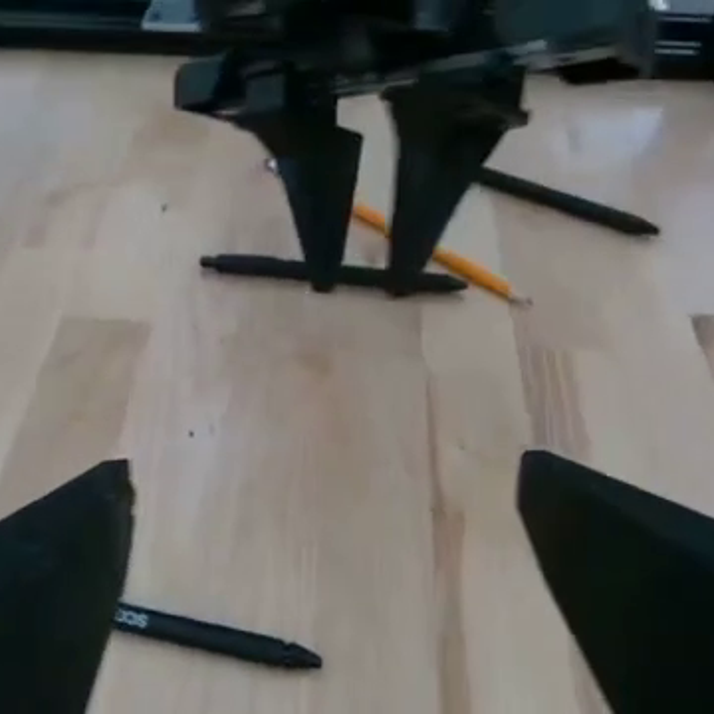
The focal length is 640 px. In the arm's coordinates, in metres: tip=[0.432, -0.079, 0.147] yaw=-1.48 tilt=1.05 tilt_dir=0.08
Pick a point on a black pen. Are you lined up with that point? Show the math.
Black pen: at (254, 647)
Going straight down, the gripper lands at: (284, 698)
Error right in the image: about -0.011 m
Error up in the image: about 0.015 m
Image right, in the arm's axes = (cos(yaw), sin(yaw)) = (cos(-1.48), sin(-1.48)) = (0.091, -0.996)
Image up, in the arm's axes = (-sin(yaw), cos(yaw)) = (0.996, 0.091)
Move = error right * image right + error up * image up = -0.011 * (0.091, -0.996) + 0.015 * (0.996, 0.091) = (0.014, 0.012) m
New position = tip + move = (0.432, -0.079) + (0.014, 0.012) = (0.446, -0.067) m
Distance to move = sqrt(0.014^2 + 0.012^2) = 0.018 m
Lined up (within 0.02 m)? 0.018 < 0.02, so yes
